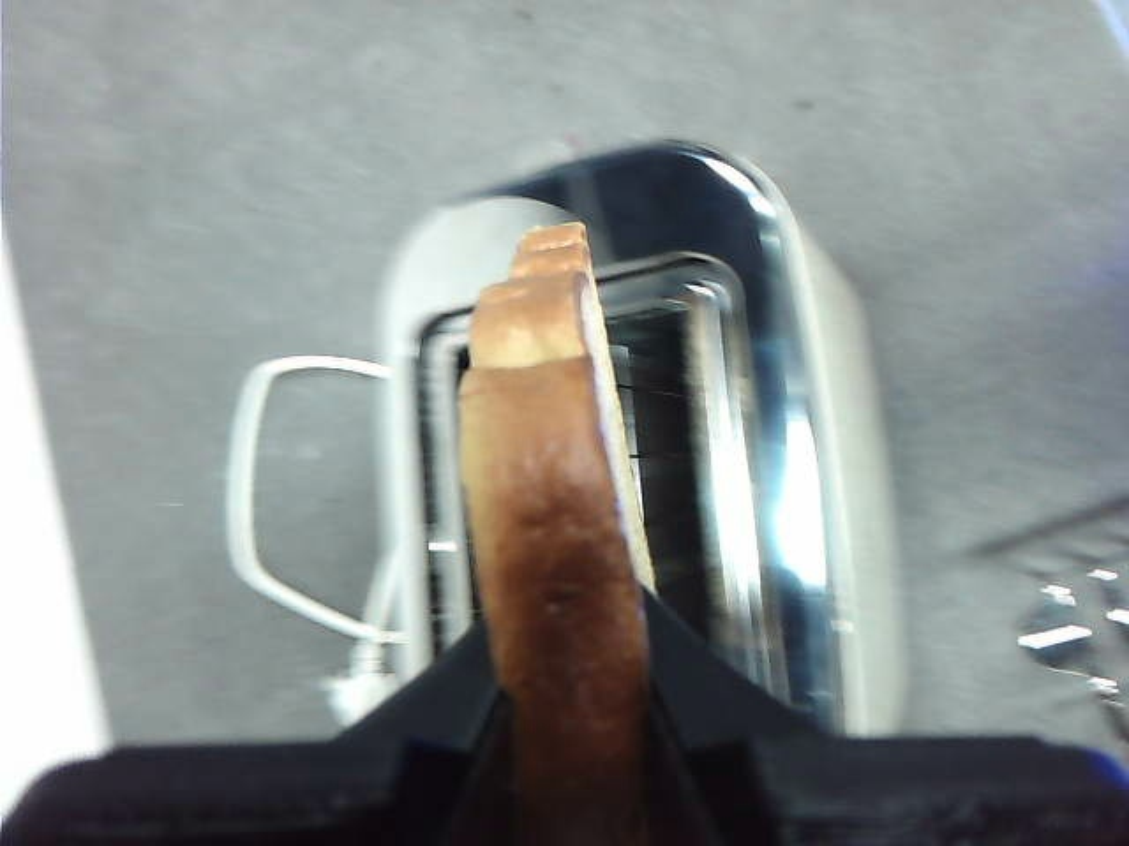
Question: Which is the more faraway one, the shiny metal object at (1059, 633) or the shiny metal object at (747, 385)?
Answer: The shiny metal object at (1059, 633), by depth.

